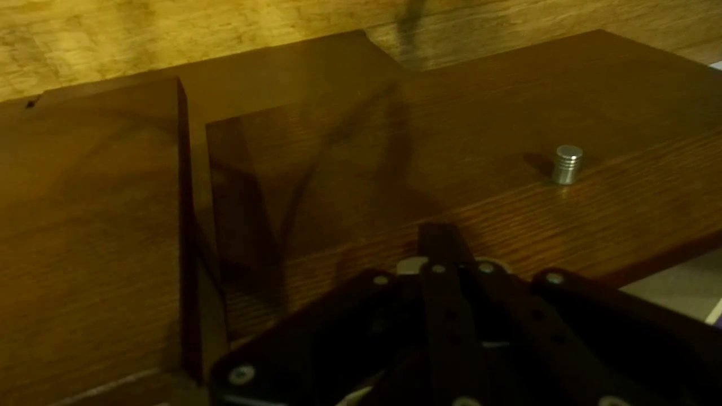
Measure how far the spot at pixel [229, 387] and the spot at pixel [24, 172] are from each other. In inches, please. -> 7.7 in
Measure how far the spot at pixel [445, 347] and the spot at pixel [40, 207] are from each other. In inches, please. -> 7.3 in
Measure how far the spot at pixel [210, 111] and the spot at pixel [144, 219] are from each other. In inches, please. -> 27.7 in
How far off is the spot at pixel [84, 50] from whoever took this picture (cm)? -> 90.7 cm
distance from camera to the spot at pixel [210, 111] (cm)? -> 81.0 cm
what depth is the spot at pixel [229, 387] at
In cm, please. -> 8.2 cm
